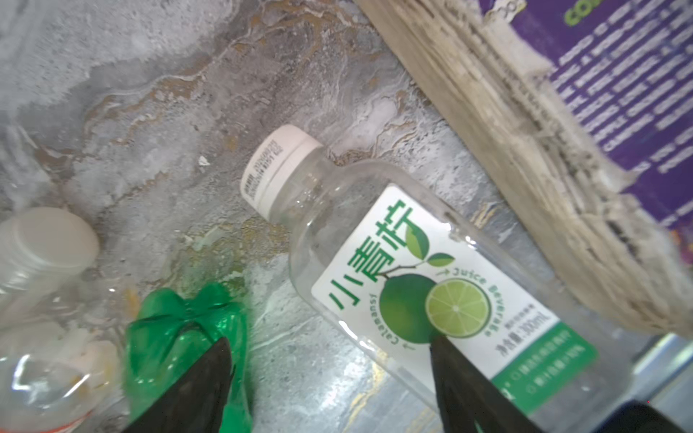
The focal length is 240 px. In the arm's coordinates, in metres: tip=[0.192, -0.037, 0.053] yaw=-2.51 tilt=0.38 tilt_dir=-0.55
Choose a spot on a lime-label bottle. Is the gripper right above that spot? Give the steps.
Lime-label bottle: pixel (431, 292)
Where the gripper would land: (336, 339)
Error right in the image ≈ 0.037 m
Error up in the image ≈ 0.024 m
Image right, in the arm's axes = (cos(yaw), sin(yaw)) = (cos(-2.51), sin(-2.51)) = (-0.807, -0.590)
Image up, in the arm's axes = (-sin(yaw), cos(yaw)) = (0.590, -0.807)
Move = error right · image right + error up · image up = 0.037 · (-0.807, -0.590) + 0.024 · (0.590, -0.807) = (-0.016, -0.041) m
Target = tip + move = (0.192, -0.037) + (-0.016, -0.041) = (0.176, -0.078) m
Distance to move = √((-0.016)² + (-0.041)²) = 0.044 m
Lined up (within 0.02 m)? 0.044 ≥ 0.02, so no
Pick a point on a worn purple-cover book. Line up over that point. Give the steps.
Worn purple-cover book: pixel (525, 149)
Where the gripper would land: (336, 339)
Error right in the image ≈ 0.073 m
Error up in the image ≈ 0.074 m
Image right, in the arm's axes = (cos(yaw), sin(yaw)) = (cos(-2.51), sin(-2.51)) = (-0.807, -0.590)
Image up, in the arm's axes = (-sin(yaw), cos(yaw)) = (0.590, -0.807)
Move = error right · image right + error up · image up = 0.073 · (-0.807, -0.590) + 0.074 · (0.590, -0.807) = (-0.015, -0.103) m
Target = tip + move = (0.192, -0.037) + (-0.015, -0.103) = (0.177, -0.140) m
Distance to move = √((-0.015)² + (-0.103)²) = 0.104 m
Lined up to begin with (within 0.02 m)? 0.104 ≥ 0.02, so no
